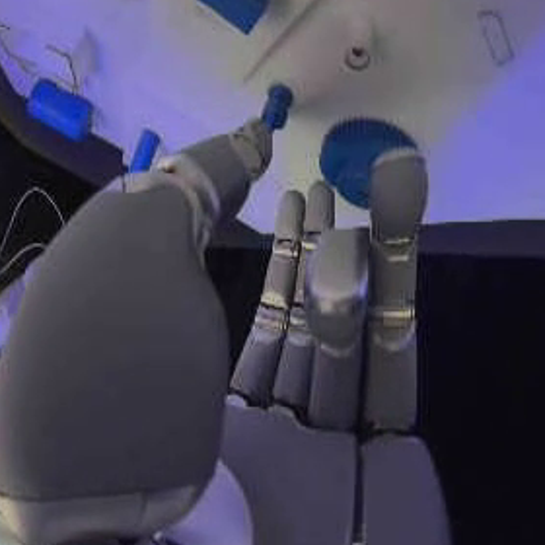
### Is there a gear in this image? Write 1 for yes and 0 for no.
1

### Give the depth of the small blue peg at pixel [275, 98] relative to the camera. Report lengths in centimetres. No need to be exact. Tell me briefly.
The camera sees the small blue peg at pixel [275, 98] at a depth of 13 cm.

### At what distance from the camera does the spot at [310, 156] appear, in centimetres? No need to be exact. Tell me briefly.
Along the camera's viewing axis, the spot at [310, 156] is 18 cm out.

